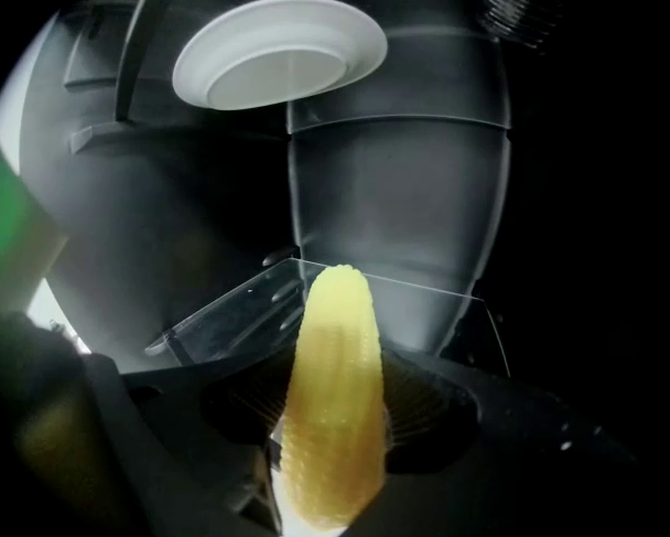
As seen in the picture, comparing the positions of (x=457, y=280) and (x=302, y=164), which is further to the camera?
(x=302, y=164)

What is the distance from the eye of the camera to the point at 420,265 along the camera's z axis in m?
0.205

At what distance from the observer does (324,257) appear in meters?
0.275

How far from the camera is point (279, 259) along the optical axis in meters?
0.270

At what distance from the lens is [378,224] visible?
0.212 m

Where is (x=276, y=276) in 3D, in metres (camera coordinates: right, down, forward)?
(-0.092, 0.012, 0.253)

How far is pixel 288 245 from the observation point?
0.280m

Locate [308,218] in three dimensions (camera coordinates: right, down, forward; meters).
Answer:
(-0.044, -0.080, 0.262)

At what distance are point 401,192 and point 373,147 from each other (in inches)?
2.64

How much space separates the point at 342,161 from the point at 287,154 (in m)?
0.093

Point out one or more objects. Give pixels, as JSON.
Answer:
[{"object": "white plate", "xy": [280, 52]}, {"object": "yellow corn cob", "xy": [331, 414]}, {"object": "glass shelf", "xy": [251, 301]}]

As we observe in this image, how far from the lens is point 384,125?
158 mm

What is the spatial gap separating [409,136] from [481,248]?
0.157 m

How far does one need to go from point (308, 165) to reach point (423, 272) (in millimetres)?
226

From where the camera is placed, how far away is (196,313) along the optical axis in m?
0.167

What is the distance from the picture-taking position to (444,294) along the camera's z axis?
0.198 m

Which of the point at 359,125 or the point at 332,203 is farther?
the point at 332,203

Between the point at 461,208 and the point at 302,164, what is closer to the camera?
the point at 461,208
